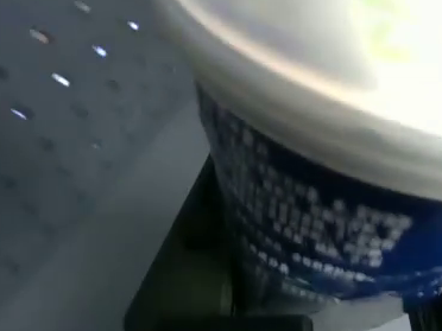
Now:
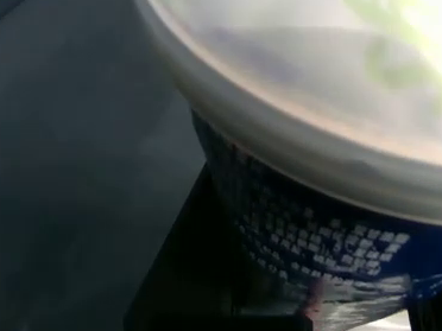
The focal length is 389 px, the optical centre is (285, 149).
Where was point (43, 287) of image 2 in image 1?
out of view
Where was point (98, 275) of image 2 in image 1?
out of view
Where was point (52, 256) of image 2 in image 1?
out of view
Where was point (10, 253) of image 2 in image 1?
out of view
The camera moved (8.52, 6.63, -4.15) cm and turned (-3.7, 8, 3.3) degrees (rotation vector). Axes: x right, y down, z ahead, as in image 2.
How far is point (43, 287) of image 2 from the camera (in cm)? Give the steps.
Match in image 1: out of view, so can't triangulate
Estimated depth ≈ 21.1 cm
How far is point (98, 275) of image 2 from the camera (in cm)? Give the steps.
Match in image 1: out of view, so can't triangulate
Estimated depth ≈ 21.9 cm
